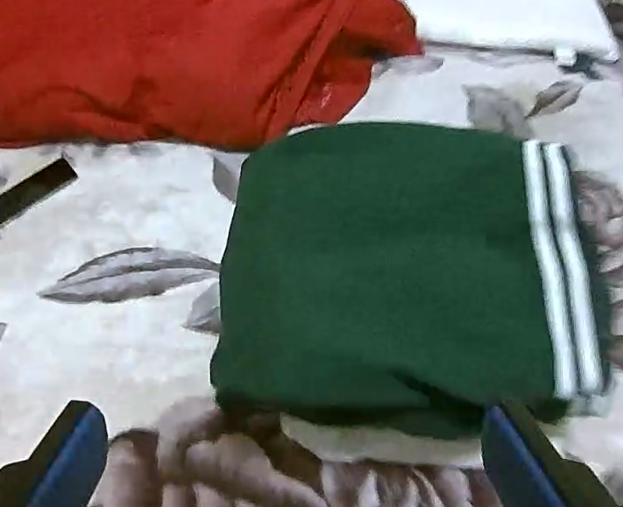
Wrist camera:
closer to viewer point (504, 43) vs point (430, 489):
Point (430, 489)
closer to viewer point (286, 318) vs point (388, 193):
Point (286, 318)
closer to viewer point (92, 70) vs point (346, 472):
Point (346, 472)
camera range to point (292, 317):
352 mm
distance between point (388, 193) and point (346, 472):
220 mm
